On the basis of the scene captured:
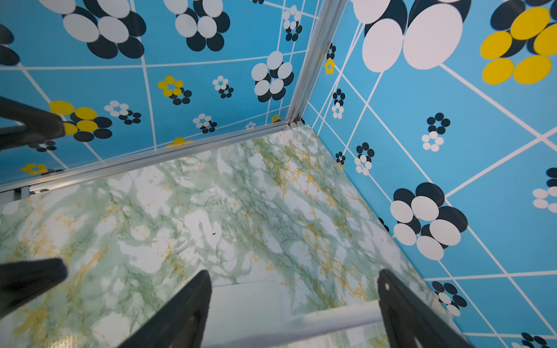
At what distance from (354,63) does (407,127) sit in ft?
0.638

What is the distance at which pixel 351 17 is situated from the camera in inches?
17.90

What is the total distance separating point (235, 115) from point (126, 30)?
304mm

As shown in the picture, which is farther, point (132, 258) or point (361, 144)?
point (361, 144)

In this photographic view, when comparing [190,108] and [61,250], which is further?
[190,108]

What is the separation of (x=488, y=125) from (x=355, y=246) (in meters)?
0.334

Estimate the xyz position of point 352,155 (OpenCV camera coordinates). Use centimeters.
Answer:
(18.2, -4.1, 56.2)

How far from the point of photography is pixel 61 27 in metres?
0.274

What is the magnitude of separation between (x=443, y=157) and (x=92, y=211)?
66.9 centimetres

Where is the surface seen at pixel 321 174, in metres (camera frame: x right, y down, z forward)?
(0.093, 0.010, 0.568)

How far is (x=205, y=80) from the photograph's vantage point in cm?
45.6

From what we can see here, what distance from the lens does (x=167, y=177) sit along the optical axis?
42.3 cm

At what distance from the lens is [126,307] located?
0.305 meters

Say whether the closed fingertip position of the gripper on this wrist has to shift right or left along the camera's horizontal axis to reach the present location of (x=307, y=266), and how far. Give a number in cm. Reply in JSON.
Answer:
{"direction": "right", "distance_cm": 3.9}

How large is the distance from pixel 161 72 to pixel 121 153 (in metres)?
0.228

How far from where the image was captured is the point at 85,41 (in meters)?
0.296

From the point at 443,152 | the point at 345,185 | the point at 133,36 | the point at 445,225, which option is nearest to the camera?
the point at 133,36

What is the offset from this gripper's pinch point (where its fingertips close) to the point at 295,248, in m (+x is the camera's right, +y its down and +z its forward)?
(0.013, 0.112, 0.338)

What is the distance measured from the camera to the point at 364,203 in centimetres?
56.0

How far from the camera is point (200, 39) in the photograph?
383 millimetres

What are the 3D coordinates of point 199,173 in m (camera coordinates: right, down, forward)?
(-0.209, 0.006, 0.450)

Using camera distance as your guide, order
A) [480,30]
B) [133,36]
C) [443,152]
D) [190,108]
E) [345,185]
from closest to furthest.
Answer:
[480,30]
[133,36]
[443,152]
[190,108]
[345,185]

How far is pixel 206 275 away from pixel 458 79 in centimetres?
44.7

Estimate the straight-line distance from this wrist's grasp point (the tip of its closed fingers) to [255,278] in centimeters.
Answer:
32.6

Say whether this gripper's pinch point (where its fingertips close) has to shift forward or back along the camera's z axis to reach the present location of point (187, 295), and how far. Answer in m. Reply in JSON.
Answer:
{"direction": "back", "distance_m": 0.020}

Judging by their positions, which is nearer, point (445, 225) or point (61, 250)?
point (61, 250)

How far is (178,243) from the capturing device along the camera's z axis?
36.7cm
